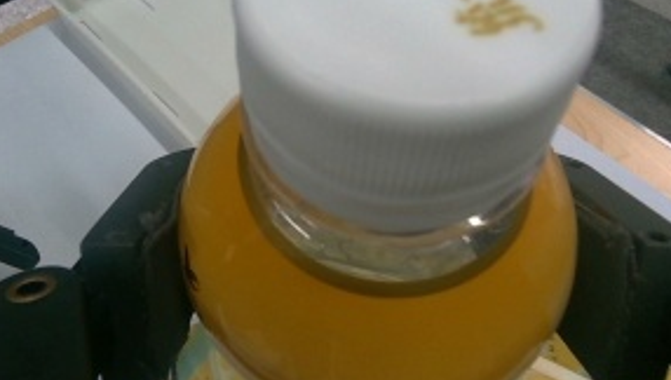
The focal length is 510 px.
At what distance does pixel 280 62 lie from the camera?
4.5 centimetres

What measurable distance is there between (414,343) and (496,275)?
0.014m

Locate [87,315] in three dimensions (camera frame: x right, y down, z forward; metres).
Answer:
(-0.031, 0.016, 0.064)

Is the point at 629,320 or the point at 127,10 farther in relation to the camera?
the point at 127,10

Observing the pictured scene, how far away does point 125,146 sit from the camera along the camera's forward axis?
14.90 inches

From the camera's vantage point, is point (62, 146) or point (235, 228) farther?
point (62, 146)

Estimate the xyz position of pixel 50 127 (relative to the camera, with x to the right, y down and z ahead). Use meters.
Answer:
(-0.221, -0.048, 0.384)

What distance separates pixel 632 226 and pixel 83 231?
346 millimetres

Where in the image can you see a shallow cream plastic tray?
(144,15)

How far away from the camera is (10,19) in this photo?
1.330m

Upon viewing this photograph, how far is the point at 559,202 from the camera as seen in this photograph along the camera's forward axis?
0.251 ft

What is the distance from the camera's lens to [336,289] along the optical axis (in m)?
0.065

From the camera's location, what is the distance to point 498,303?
6.8 centimetres

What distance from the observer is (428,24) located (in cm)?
4.6

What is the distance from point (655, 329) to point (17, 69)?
0.474 metres

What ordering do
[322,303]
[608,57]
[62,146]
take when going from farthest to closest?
[608,57] → [62,146] → [322,303]

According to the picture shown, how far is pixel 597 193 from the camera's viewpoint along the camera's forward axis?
8.3cm

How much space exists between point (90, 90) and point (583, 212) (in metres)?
0.408
